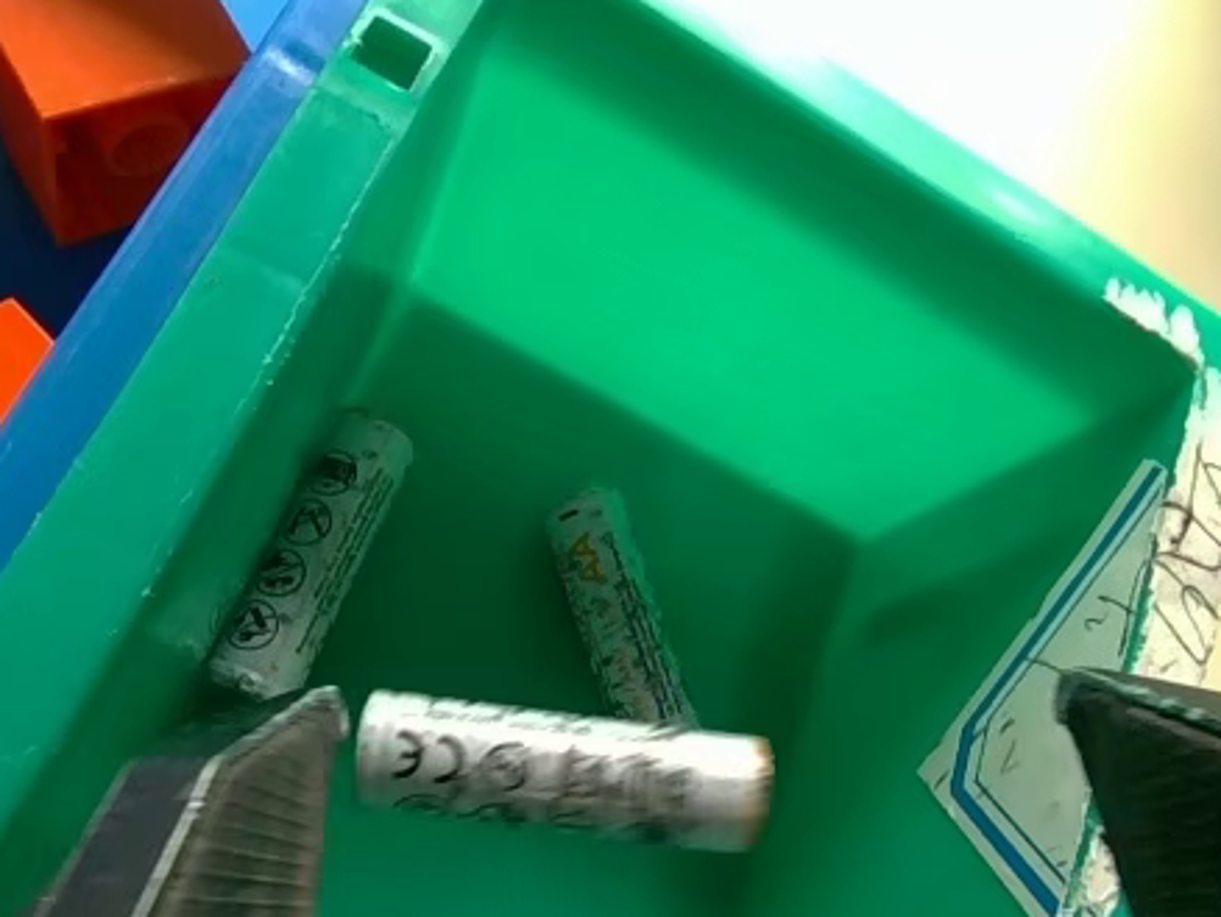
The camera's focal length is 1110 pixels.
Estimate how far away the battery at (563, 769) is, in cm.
13.6
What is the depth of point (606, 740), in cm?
13.5
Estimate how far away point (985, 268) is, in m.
0.15
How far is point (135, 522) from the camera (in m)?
0.10
